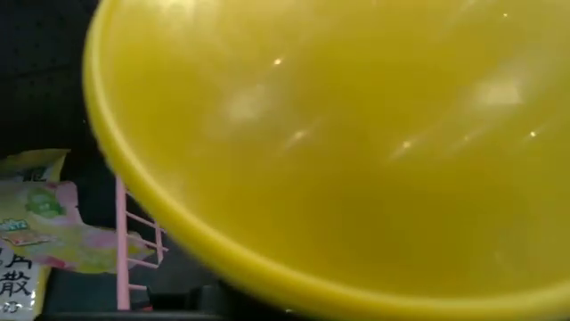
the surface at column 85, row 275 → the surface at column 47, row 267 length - 54 millimetres
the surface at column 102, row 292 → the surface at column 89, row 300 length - 20 millimetres
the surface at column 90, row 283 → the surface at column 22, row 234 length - 145 millimetres
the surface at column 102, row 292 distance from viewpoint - 414 millimetres
